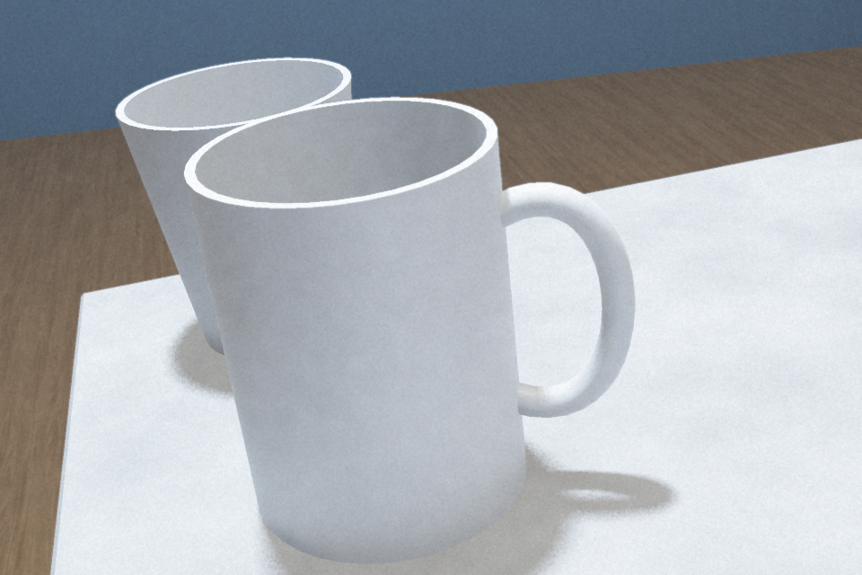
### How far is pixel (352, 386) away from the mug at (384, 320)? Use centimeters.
2.2 centimetres

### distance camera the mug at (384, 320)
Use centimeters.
29.2 centimetres

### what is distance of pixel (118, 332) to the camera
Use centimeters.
48.2 centimetres

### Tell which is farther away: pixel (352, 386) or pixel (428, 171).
pixel (428, 171)

